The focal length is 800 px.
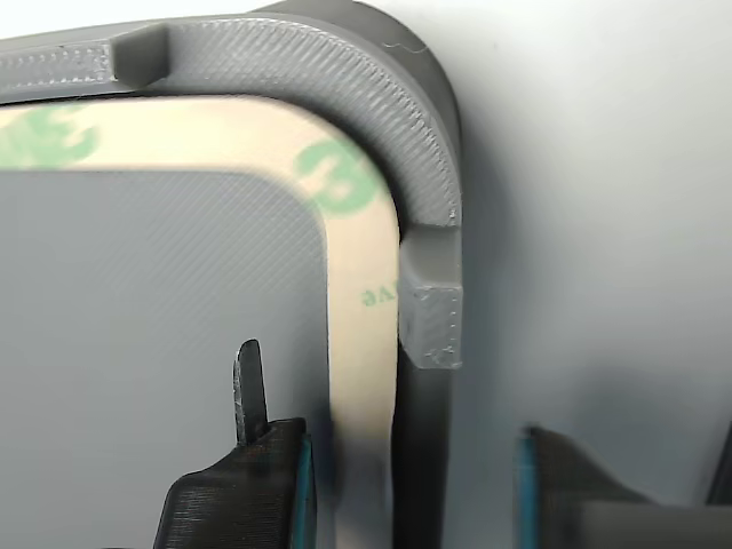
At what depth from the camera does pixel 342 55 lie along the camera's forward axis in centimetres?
10.5

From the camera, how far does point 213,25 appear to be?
0.104 metres
